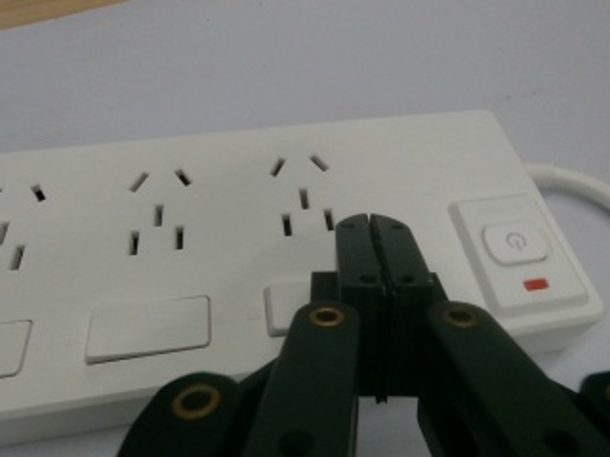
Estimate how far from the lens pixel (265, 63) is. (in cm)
Around 21.1 cm
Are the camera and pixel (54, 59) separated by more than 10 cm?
Yes
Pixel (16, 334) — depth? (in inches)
Around 4.1 in
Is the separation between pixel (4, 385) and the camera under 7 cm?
No
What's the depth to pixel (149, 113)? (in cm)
Around 19.0 cm
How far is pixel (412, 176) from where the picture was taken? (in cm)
Around 13.4 cm
